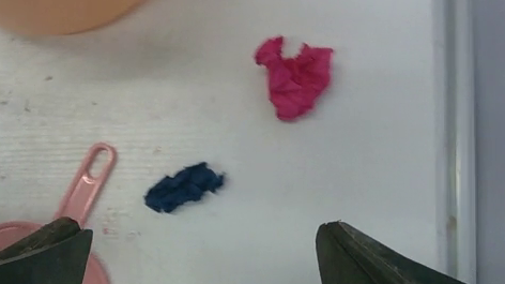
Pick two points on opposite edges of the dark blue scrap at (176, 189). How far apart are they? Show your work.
Real size ≈ 5.9 cm
Endpoints: (145, 204), (218, 172)
Apparent size = sqrt((218 - 145)^2 + (204 - 172)^2) = 80 px
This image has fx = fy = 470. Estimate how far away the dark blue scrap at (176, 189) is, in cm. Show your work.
Depth = focal length * real size / apparent size = 470 * 5.9 / 80 = 34.7 cm
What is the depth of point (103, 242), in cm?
36.1
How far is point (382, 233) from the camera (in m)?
0.359
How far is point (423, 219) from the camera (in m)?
0.359
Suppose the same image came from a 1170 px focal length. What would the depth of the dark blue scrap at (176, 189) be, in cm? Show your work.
Depth = focal length * real size / apparent size = 1170 * 5.9 / 80 = 86.3 cm
